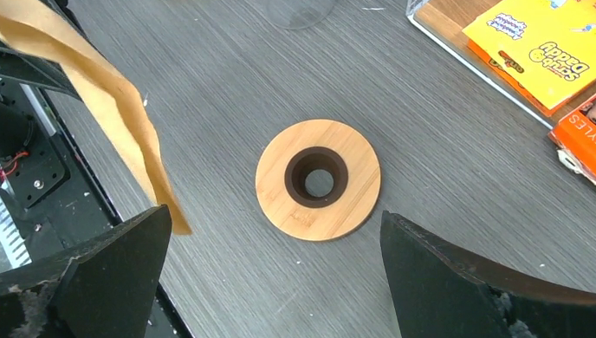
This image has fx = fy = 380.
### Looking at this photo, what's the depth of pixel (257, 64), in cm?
43.9 centimeters

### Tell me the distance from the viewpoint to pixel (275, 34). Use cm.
44.6 centimeters

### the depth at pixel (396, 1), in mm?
429 millimeters

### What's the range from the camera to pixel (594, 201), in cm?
33.3 centimeters

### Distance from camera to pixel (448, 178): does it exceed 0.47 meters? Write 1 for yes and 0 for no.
0

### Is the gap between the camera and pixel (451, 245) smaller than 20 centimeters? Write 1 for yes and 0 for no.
1

